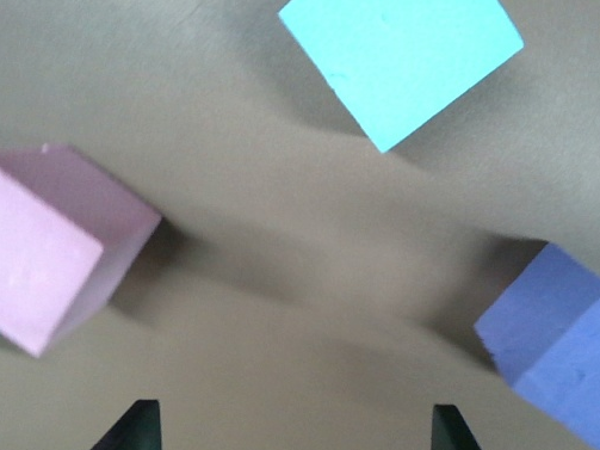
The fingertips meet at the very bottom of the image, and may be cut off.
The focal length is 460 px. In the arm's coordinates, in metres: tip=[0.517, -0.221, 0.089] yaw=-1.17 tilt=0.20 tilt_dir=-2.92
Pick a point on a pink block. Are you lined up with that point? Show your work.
Pink block: pixel (42, 233)
Where the gripper would land: (312, 318)
Gap right in the image ≈ -0.102 m
Gap up in the image ≈ 0.065 m
Image right, in the arm's axes = (cos(yaw), sin(yaw)) = (cos(-1.17), sin(-1.17)) = (0.390, -0.921)
Image up, in the arm's axes = (-sin(yaw), cos(yaw)) = (0.921, 0.390)
Move = gap right * image right + gap up * image up = -0.102 * (0.390, -0.921) + 0.065 * (0.921, 0.390) = (0.020, 0.119) m
Target = tip + move = (0.517, -0.221) + (0.020, 0.119) = (0.537, -0.102) m
Distance to move = sqrt(0.020^2 + 0.119^2) = 0.121 m
Lined up (within 0.02 m)? 0.121 >= 0.02, so no
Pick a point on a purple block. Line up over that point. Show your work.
Purple block: pixel (573, 344)
Where the gripper would land: (312, 318)
Gap right in the image ≈ 0.113 m
Gap up in the image ≈ 0.013 m (measured in the arm's xy plane; from this camera angle, the point appears below the landing spot)
Image right, in the arm's axes = (cos(yaw), sin(yaw)) = (cos(-1.17), sin(-1.17)) = (0.390, -0.921)
Image up, in the arm's axes = (-sin(yaw), cos(yaw)) = (0.921, 0.390)
Move = gap right * image right + gap up * image up = 0.113 * (0.390, -0.921) + 0.013 * (0.921, 0.390) = (0.056, -0.099) m
Target = tip + move = (0.517, -0.221) + (0.056, -0.099) = (0.573, -0.320) m
Distance to move = sqrt(0.056^2 + (-0.099)^2) = 0.114 m
Lined up to begin with (within 0.02 m)? 0.114 >= 0.02, so no
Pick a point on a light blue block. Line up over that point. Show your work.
Light blue block: pixel (400, 36)
Where the gripper would land: (312, 318)
Gap right in the image ≈ 0.037 m
Gap up in the image ≈ 0.132 m
Image right, in the arm's axes = (cos(yaw), sin(yaw)) = (cos(-1.17), sin(-1.17)) = (0.390, -0.921)
Image up, in the arm's axes = (-sin(yaw), cos(yaw)) = (0.921, 0.390)
Move = gap right * image right + gap up * image up = 0.037 * (0.390, -0.921) + 0.132 * (0.921, 0.390) = (0.136, 0.017) m
Target = tip + move = (0.517, -0.221) + (0.136, 0.017) = (0.653, -0.204) m
Distance to move = sqrt(0.136^2 + 0.017^2) = 0.137 m
Lined up to begin with (within 0.02 m)? 0.137 >= 0.02, so no
